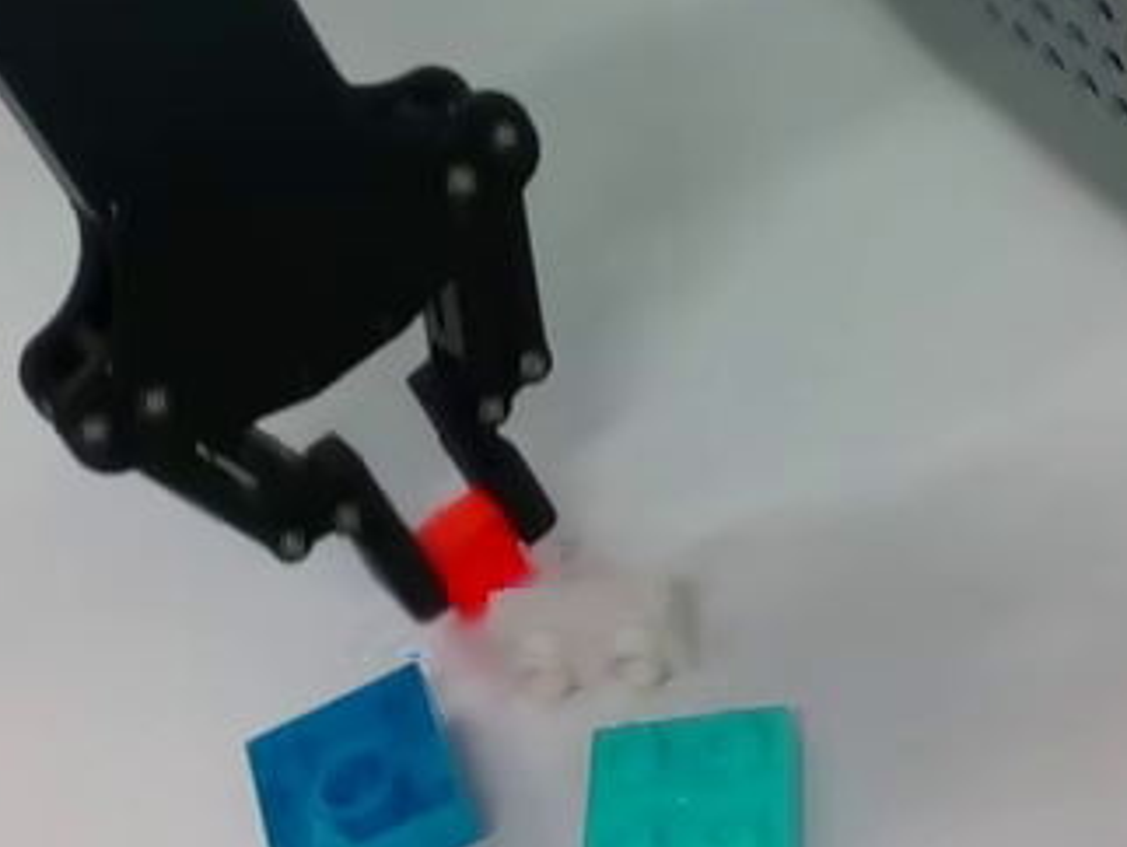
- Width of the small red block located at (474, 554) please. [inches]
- Around 0.6 inches across.
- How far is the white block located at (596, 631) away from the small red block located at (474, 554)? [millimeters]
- Roughly 25 millimeters.
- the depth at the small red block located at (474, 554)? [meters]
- 0.362 meters, roughly.
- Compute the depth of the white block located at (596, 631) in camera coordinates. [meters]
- 0.353 meters, roughly.
